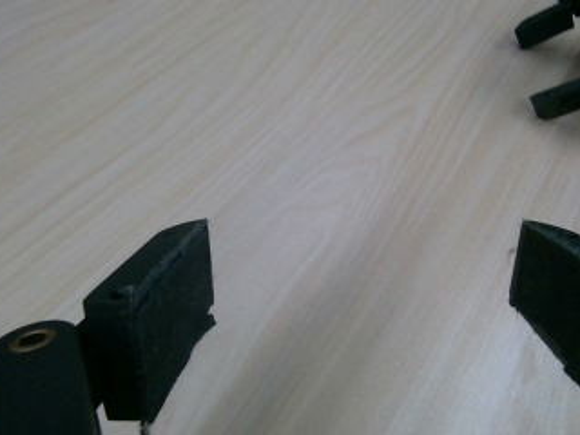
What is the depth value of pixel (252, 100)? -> It's about 28.4 cm away.
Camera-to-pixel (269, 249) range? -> Roughly 22.7 cm.
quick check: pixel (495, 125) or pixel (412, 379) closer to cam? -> I'd say pixel (412, 379).
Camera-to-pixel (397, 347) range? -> It's roughly 20.0 cm from the lens.
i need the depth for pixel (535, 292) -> Somewhere near 8.2 cm.
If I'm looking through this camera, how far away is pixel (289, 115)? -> 27.7 cm.
